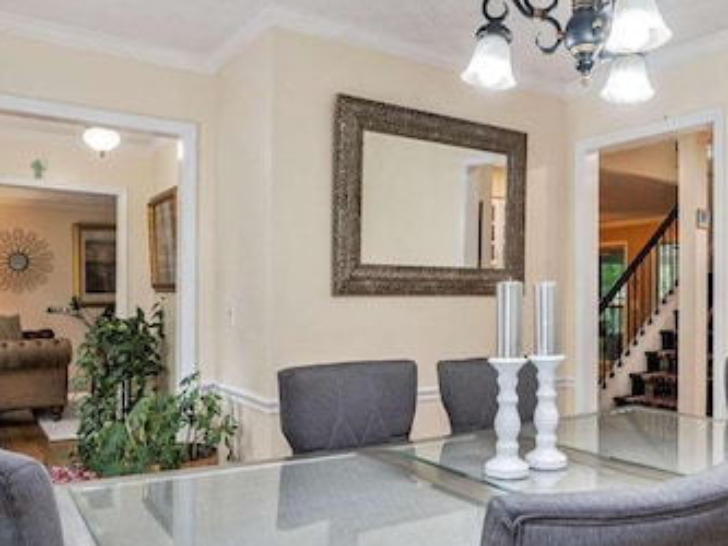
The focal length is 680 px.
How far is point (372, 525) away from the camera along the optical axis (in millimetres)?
1397

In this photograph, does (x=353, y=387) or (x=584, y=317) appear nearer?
(x=353, y=387)

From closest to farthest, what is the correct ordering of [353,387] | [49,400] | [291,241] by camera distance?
[353,387] < [291,241] < [49,400]

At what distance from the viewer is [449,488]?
1.64 meters

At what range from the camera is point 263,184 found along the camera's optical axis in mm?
3208

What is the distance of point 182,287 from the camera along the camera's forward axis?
152 inches

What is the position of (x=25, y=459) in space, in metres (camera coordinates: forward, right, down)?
(1.06, -0.48, 0.27)

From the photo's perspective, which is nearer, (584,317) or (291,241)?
(291,241)

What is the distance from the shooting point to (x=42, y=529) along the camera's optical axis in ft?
3.47

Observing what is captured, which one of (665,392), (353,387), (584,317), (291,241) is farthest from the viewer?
(665,392)

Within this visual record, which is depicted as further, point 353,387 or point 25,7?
point 25,7

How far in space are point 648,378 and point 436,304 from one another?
326 centimetres

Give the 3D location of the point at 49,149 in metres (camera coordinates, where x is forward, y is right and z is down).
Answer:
(5.77, -2.44, -0.97)

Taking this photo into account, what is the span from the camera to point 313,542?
1310 millimetres

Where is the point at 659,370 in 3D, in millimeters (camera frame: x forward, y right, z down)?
(5973, 2752, 905)

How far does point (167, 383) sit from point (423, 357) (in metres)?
2.52

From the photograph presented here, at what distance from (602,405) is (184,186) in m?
4.10

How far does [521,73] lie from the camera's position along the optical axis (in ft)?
12.2

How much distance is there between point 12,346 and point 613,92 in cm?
621

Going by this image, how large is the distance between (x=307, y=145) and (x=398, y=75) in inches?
25.9

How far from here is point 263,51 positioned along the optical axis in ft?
10.6

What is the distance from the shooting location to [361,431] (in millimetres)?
2341

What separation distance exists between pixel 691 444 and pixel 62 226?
8331mm
